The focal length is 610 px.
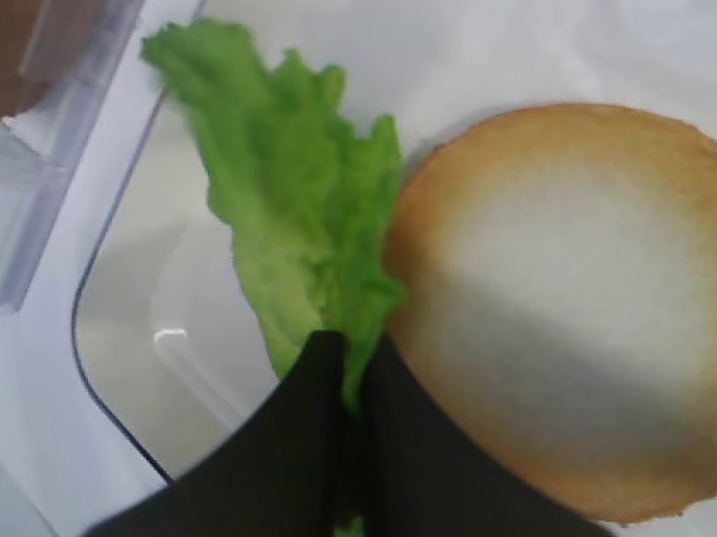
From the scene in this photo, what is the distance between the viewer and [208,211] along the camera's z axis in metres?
0.208

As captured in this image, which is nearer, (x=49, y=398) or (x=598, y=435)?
(x=598, y=435)

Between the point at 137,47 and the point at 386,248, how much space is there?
0.132 meters

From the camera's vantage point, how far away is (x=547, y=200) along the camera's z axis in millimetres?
138

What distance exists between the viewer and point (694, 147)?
124 millimetres

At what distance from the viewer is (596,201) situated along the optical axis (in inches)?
5.24

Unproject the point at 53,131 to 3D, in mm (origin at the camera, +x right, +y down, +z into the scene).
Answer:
(-120, -54, 242)

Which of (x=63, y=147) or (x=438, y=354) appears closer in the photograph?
(x=438, y=354)

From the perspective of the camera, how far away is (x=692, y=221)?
4.91 inches

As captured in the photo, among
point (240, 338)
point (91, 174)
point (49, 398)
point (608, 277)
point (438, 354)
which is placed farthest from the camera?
point (49, 398)

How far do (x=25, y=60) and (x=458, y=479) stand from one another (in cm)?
20.2

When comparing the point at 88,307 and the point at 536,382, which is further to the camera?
the point at 88,307

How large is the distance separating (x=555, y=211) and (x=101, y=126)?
0.178 meters

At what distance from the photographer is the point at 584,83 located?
14.7 cm

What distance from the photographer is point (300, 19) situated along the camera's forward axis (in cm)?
18.2

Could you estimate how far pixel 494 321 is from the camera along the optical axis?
146 millimetres

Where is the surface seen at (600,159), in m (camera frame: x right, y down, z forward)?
(0.052, -0.024, 0.132)

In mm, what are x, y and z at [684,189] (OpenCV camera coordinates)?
(66, -16, 125)

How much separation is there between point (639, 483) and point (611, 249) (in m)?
0.050

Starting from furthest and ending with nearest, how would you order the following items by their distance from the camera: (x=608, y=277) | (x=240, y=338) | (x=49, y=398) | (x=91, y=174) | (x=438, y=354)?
(x=49, y=398) → (x=91, y=174) → (x=240, y=338) → (x=438, y=354) → (x=608, y=277)

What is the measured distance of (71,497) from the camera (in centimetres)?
26.1
